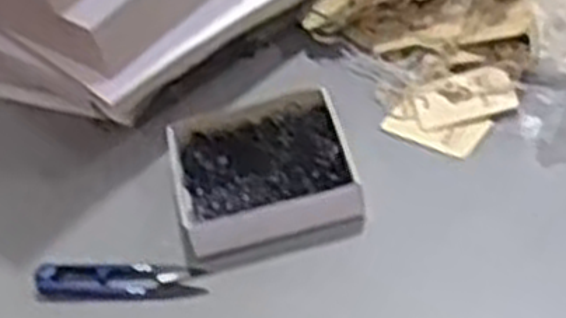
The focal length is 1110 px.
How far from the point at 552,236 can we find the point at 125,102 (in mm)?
280

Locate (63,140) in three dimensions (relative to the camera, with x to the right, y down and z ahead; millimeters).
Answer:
(-146, -12, 755)

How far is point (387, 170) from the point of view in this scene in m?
0.679

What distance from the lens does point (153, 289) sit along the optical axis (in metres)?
0.644

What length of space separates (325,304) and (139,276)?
0.364 ft

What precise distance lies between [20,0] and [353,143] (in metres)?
0.230

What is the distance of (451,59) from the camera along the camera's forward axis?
734mm

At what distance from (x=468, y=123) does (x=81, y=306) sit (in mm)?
261

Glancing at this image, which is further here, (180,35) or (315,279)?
(180,35)

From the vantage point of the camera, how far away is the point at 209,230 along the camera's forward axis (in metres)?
0.660

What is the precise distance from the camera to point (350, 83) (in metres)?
0.744

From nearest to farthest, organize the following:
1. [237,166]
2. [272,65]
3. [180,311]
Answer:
1. [180,311]
2. [237,166]
3. [272,65]

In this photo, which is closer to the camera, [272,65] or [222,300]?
[222,300]

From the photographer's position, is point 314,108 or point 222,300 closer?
point 222,300

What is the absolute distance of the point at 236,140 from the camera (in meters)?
0.713

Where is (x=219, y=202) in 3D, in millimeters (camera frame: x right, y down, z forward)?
(-39, 27, 686)

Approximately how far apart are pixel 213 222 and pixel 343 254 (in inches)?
3.15

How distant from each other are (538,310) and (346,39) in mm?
256

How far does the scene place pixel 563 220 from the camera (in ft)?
2.108

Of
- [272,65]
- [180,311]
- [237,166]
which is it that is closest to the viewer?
[180,311]

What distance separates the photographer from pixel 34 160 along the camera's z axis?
2.451 ft

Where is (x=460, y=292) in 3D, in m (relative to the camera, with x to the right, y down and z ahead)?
(0.100, 0.075, 0.621)

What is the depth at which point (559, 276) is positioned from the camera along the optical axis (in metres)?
0.618
